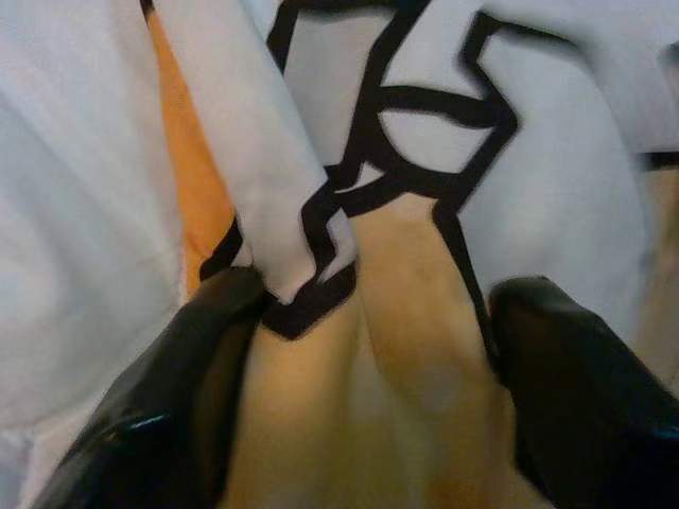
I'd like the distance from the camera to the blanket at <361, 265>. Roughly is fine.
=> 0.09 metres.
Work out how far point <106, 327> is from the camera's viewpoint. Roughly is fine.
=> 0.10 metres.
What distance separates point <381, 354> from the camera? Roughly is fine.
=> 0.09 metres.
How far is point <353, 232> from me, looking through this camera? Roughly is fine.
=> 0.10 metres.
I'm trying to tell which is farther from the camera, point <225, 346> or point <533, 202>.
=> Point <533, 202>.
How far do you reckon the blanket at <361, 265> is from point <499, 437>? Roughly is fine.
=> 0.05 metres.
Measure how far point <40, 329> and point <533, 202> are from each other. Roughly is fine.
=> 0.11 metres.
